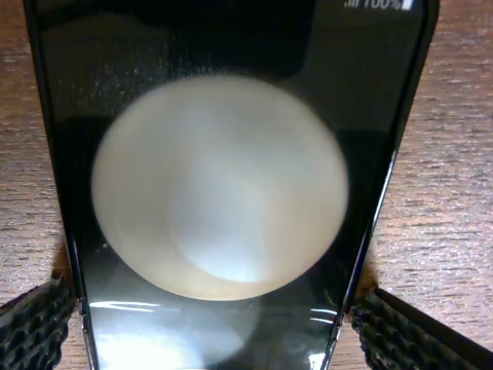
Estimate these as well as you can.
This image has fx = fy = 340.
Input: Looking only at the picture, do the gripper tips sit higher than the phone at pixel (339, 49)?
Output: no
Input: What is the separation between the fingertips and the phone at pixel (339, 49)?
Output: 72 mm
